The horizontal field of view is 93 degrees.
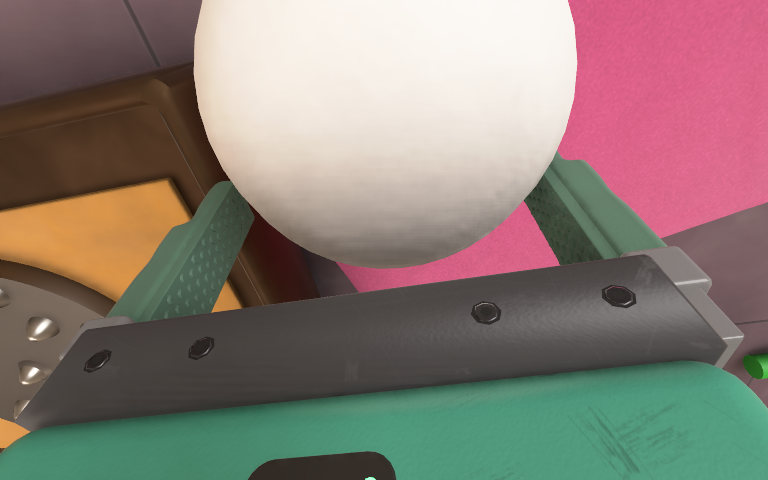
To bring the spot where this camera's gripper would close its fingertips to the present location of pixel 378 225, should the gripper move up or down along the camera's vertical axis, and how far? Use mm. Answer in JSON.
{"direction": "down", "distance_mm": 22}

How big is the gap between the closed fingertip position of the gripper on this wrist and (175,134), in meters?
0.090

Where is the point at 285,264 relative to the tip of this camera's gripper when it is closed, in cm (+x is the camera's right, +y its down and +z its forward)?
(-6.1, 4.2, 9.1)

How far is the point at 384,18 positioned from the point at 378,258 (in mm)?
55

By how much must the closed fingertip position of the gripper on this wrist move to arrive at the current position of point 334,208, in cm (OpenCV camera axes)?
(-0.7, 1.9, -6.6)

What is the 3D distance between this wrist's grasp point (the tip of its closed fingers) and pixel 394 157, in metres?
0.076

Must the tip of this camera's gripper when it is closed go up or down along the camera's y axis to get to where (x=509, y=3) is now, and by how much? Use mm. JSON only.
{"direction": "up", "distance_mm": 17}

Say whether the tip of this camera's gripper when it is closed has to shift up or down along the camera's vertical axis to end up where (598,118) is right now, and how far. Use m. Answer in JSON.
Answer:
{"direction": "up", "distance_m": 0.049}

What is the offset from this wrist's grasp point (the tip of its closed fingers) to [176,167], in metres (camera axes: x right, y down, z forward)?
(-0.127, -0.020, 0.080)

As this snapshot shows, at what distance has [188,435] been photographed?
0.052 m

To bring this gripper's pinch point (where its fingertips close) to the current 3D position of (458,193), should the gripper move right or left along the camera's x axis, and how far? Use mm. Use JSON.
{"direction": "right", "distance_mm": 21}

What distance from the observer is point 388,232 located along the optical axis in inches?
3.47

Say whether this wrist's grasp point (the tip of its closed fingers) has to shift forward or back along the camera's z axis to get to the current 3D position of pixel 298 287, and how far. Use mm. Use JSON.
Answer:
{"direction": "forward", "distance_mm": 108}

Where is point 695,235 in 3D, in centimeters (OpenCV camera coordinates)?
(23.4, -0.3, 27.2)

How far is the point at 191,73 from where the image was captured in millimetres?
171

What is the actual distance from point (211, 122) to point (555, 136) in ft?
0.263

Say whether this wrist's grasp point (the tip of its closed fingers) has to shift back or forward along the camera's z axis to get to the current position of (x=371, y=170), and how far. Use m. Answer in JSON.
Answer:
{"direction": "back", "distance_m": 0.074}

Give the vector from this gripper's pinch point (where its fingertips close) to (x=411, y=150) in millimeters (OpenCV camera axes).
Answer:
(10, 8, -76)

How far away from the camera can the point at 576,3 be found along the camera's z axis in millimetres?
189
